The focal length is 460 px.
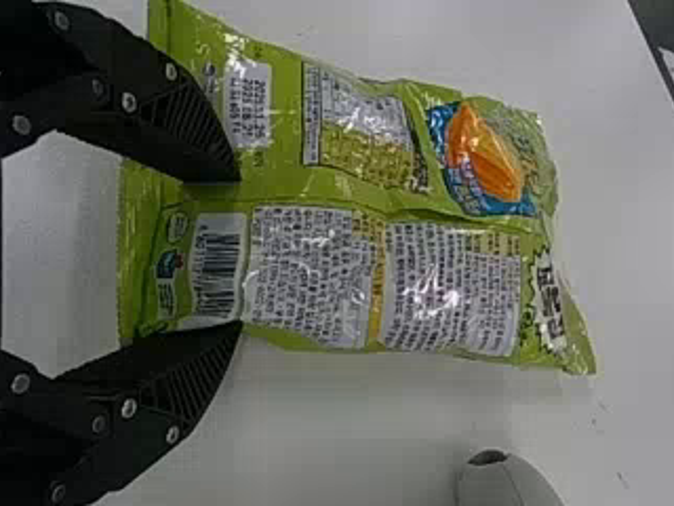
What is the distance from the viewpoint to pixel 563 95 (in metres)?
0.366

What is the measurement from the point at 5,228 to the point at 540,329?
0.237 metres

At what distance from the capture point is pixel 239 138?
0.632ft

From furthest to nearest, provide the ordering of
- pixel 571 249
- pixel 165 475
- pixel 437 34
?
1. pixel 437 34
2. pixel 571 249
3. pixel 165 475

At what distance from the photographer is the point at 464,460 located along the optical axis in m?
0.210

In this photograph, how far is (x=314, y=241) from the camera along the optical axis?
18.1 cm

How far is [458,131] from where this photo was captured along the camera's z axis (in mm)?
232

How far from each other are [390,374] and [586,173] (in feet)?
0.768

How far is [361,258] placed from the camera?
0.185 m

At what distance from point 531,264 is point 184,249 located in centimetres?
15.8

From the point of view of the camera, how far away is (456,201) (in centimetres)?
21.2

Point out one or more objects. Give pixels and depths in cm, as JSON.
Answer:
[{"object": "barcode", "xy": [215, 262], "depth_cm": 17.7}]

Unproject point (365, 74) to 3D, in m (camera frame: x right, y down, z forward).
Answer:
(0.019, -0.117, 0.298)

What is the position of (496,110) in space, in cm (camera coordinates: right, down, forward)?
(9.2, -8.2, 25.5)

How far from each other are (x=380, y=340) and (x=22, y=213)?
155 mm

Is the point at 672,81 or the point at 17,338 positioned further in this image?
the point at 672,81

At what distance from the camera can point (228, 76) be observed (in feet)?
0.654

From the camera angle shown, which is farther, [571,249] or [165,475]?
[571,249]
